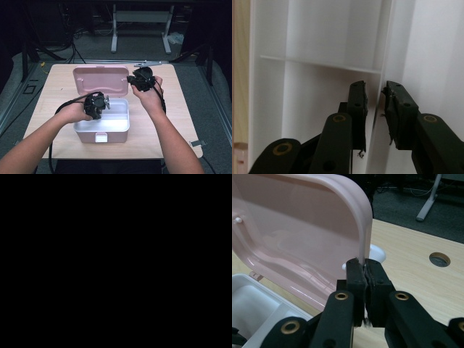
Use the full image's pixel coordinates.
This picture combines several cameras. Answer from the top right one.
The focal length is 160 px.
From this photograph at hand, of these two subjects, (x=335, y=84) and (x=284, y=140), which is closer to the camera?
(x=284, y=140)

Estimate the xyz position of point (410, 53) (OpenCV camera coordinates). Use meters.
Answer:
(0.061, -0.033, 0.149)

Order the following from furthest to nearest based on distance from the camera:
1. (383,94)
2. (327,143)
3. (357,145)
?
(383,94)
(357,145)
(327,143)

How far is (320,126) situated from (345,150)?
12.0 cm

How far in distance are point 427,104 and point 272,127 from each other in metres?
0.155

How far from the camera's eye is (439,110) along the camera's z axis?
0.150m

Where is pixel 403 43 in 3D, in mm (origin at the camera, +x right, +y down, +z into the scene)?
(54, -42, 149)

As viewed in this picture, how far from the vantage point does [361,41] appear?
0.152m

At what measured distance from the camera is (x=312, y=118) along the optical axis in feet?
0.557

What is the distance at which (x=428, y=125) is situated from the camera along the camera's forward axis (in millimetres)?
65

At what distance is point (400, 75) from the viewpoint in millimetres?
153

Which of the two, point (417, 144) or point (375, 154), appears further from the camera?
point (375, 154)

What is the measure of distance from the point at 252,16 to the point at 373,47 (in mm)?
104

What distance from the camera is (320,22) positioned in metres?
0.157

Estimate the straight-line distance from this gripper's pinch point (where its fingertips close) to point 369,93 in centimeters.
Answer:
4.1

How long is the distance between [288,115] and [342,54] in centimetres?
8.7

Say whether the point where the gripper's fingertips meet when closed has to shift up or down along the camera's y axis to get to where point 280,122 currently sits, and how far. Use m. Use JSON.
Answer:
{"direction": "down", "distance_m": 0.030}

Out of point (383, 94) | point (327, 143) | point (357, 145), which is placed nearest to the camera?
point (327, 143)

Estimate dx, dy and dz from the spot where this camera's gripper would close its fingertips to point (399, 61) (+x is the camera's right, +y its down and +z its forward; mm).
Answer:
(32, -32, 39)

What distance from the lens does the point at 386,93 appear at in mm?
126

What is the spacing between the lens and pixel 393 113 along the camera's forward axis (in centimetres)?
8.5

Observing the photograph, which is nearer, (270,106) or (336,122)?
(336,122)

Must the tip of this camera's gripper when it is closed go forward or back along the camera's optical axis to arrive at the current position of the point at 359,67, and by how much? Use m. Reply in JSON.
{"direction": "forward", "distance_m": 0.043}

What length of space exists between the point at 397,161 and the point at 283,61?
0.159 metres

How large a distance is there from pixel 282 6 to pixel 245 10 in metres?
0.038

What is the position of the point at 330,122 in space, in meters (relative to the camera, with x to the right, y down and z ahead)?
(-0.008, 0.016, 0.072)

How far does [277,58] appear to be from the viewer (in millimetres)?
170
